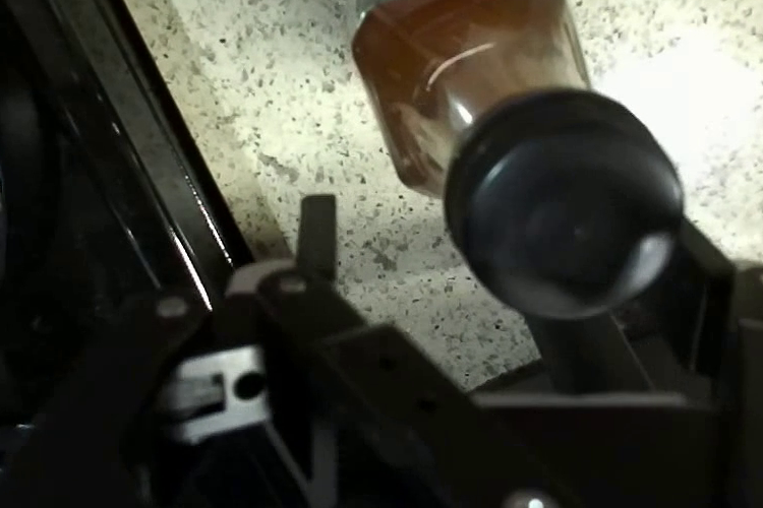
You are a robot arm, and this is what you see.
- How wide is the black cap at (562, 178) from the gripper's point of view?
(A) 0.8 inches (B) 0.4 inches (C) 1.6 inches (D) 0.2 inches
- C
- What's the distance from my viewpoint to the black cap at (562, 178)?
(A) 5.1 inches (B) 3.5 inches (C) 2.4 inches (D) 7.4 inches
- A
